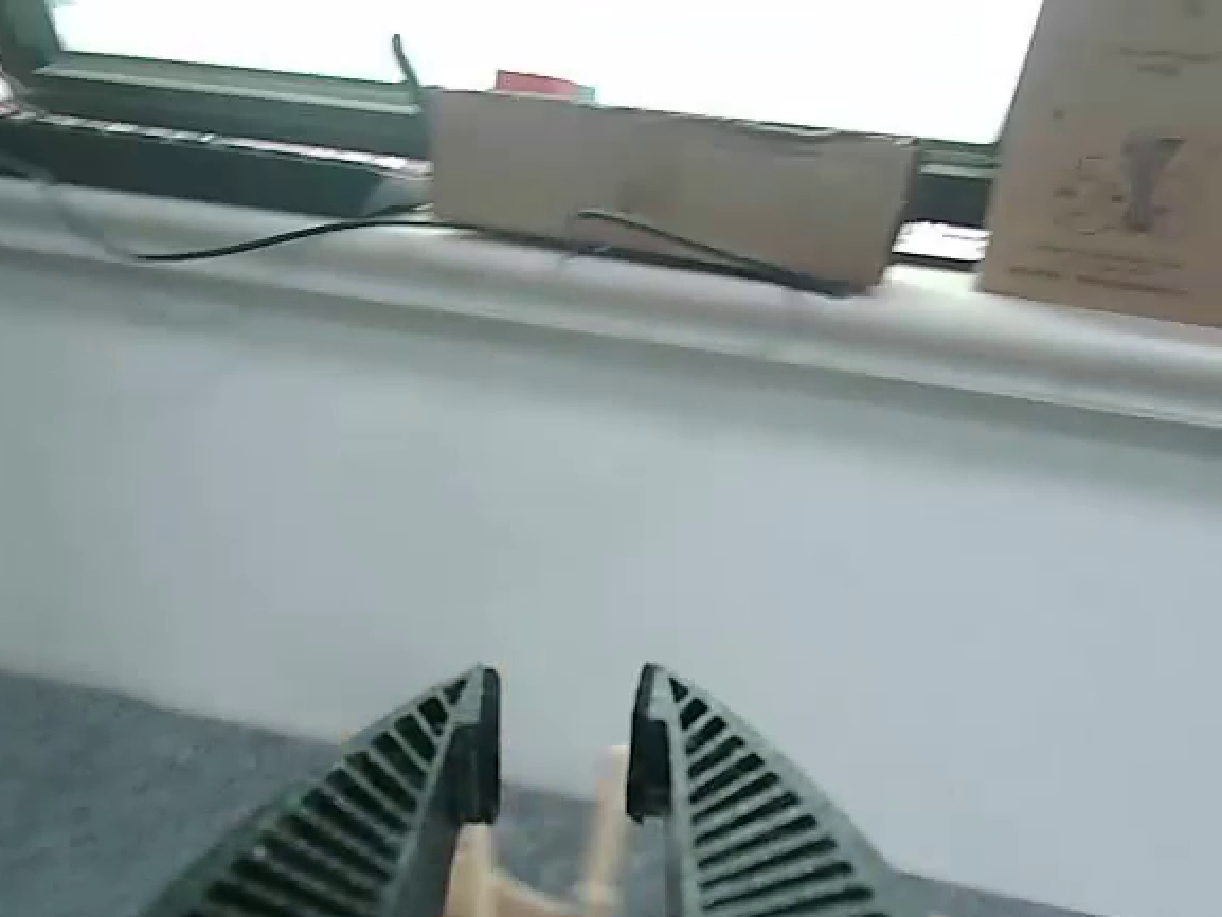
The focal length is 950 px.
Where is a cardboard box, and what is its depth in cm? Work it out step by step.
Position in the image: (791, 200)
Edges: (432, 160), (901, 216)
Apparent size = √((901 - 432)² + (216 - 160)²) = 472 px
Actual size ≈ 17.5 cm
Distance = focal length · actual size / apparent size = 950 · 17.5 / 472 = 35.2 cm
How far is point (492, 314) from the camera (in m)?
0.386
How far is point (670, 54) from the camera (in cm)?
69.5
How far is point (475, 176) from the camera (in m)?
0.367
